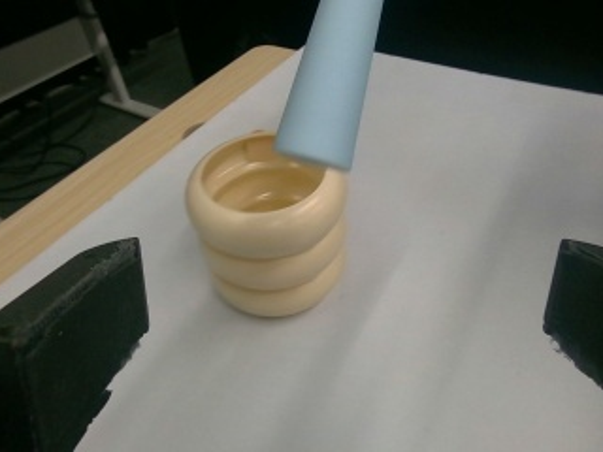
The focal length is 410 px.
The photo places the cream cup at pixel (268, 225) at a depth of 0.23 m.
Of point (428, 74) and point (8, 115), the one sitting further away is point (8, 115).
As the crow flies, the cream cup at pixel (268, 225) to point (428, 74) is 0.40 m.
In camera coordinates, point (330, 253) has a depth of 0.27 m.
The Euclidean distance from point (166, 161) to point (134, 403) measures 0.25 m.
